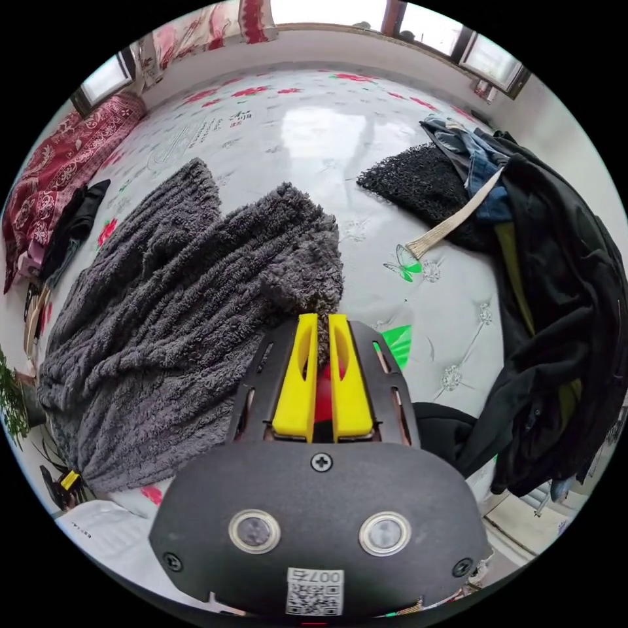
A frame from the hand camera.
Prompt: Say how much deeper pixel (355, 174) sits than pixel (236, 455). Give it in centimetres.
Response: I'd say 19 cm.

Prompt: Say how much deeper pixel (332, 165) sits than pixel (452, 394). Give it in centimetres.
Response: I'd say 5 cm.

Prompt: Say how much deeper pixel (373, 252) sits than pixel (412, 454). Give it in centimetres.
Response: I'd say 18 cm.

Prompt: Pixel (356, 282): more than 10 cm from the lens or not? True or false?
Response: true

Prompt: Next, the distance between pixel (355, 174) and pixel (412, 454). Give it in centimetres.
Response: I get 34 cm.

